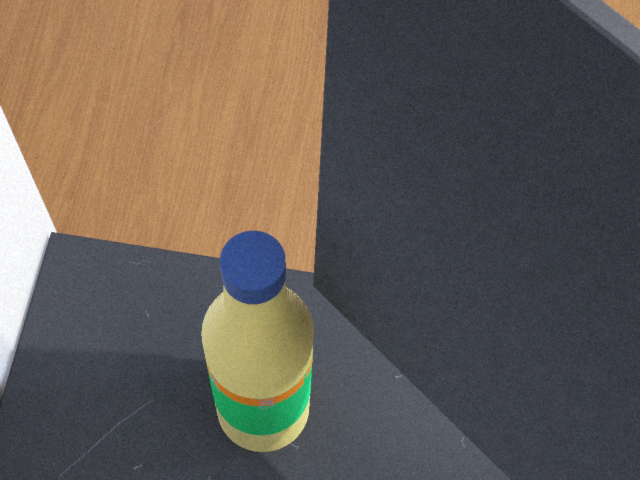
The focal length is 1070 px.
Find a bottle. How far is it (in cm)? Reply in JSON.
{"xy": [258, 346], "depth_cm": 53.7}
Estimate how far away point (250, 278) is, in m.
0.484
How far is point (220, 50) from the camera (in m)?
1.549
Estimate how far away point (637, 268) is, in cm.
32.1
